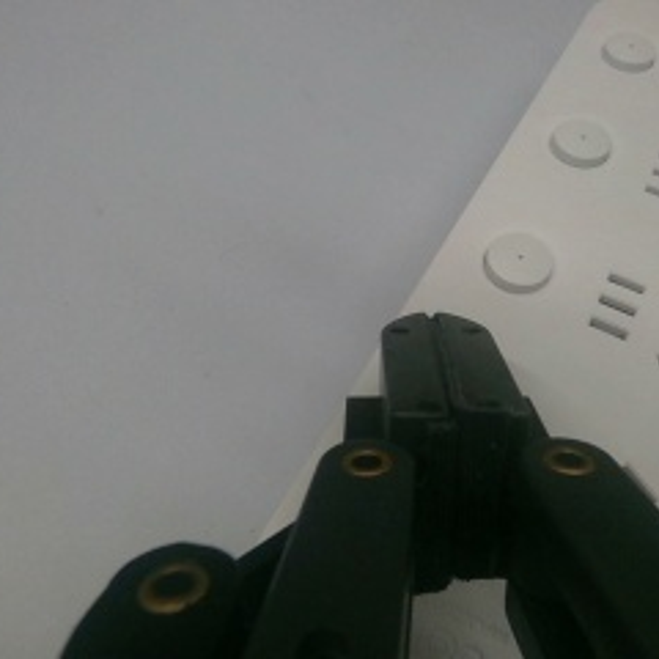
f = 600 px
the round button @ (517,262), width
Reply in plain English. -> About 15 millimetres.
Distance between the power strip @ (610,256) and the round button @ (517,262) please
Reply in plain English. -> Around 22 millimetres, point to point.
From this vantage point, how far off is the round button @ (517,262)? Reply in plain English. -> The camera is 131 millimetres from the round button @ (517,262).
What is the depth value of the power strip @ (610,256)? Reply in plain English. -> Its depth is about 134 millimetres.
